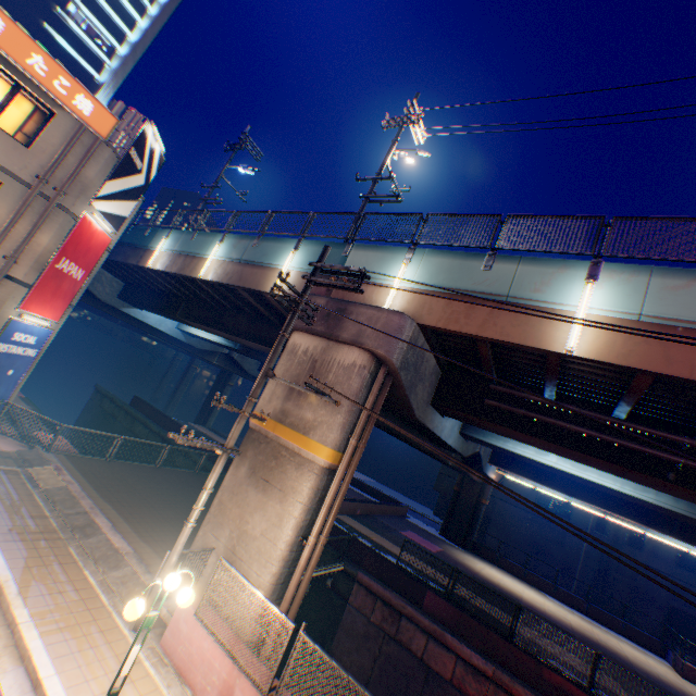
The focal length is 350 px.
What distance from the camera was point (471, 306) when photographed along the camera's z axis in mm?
9648

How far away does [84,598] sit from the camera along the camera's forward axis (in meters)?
7.75

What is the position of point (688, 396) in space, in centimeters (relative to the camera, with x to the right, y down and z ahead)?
(790, 112, 806)

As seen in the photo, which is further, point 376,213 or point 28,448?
point 28,448

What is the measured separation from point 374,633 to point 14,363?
60.1 ft

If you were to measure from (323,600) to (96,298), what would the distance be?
26305 millimetres

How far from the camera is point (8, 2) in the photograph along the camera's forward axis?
2836 centimetres

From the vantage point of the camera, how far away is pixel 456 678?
13.1 metres

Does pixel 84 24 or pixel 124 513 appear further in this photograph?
pixel 84 24

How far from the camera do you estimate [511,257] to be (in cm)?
965

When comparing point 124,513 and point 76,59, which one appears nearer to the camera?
point 124,513

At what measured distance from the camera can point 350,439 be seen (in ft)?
30.8

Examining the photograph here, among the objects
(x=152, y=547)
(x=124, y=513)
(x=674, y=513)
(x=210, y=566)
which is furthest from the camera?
(x=674, y=513)

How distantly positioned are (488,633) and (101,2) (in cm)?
5567

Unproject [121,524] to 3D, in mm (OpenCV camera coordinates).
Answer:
(-7157, 5578, 10984)

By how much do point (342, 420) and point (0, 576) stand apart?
26.2 feet

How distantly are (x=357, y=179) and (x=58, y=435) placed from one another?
1597 cm

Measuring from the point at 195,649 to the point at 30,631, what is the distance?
2981 millimetres

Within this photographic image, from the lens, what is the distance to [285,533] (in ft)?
28.7

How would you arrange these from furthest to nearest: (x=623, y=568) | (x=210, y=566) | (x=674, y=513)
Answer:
(x=623, y=568) → (x=674, y=513) → (x=210, y=566)

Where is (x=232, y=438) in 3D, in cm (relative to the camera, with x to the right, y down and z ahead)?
(-279, 219, 839)

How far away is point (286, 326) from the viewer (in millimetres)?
9039

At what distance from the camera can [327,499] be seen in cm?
903
